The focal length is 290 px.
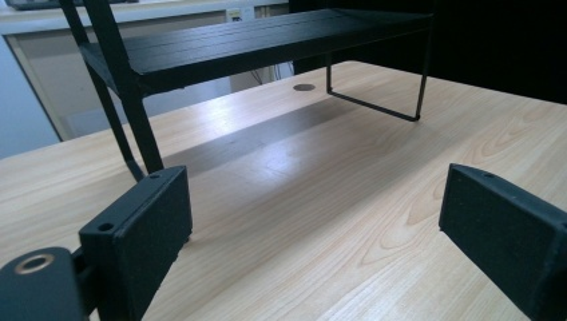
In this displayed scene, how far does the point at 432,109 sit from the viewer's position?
589 millimetres

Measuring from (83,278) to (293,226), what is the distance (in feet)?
0.91

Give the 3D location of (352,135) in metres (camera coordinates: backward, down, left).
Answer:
(-0.504, -0.044, -0.119)

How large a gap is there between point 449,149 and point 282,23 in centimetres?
31.7

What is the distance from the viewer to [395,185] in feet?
1.25

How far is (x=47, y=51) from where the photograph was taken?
1297mm

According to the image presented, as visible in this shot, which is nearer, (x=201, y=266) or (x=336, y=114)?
(x=201, y=266)

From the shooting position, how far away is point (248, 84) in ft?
5.86

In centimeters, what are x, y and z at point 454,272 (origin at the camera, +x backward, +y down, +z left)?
(-26.4, 10.2, -15.6)

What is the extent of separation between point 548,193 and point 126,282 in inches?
18.02

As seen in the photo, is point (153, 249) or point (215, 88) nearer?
point (153, 249)

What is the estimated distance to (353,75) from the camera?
812mm

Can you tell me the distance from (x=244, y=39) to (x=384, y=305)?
0.29 meters

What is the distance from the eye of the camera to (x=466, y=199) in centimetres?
8.6

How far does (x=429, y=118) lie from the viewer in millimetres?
548

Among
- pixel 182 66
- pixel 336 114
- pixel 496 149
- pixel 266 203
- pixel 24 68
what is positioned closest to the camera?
pixel 182 66

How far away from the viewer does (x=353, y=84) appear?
74.3cm
